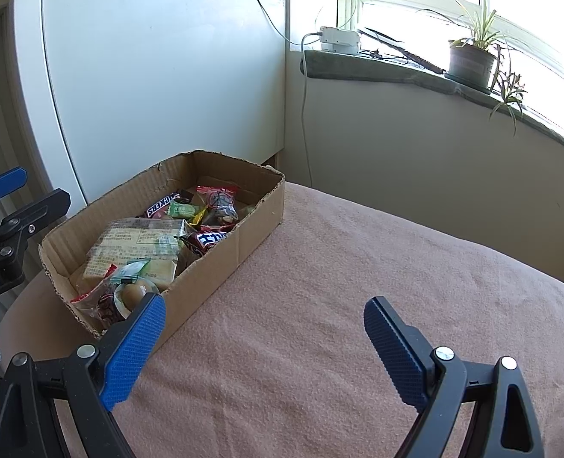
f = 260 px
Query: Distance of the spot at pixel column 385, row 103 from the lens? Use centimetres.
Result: About 58.3 cm from the camera.
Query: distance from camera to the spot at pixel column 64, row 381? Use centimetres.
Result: Depth: 4.6 cm.
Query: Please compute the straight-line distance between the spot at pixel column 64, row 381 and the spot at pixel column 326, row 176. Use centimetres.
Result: Around 78.1 cm, point to point.
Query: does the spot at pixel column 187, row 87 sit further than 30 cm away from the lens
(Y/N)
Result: Y.
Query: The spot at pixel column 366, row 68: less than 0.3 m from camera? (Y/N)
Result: N.
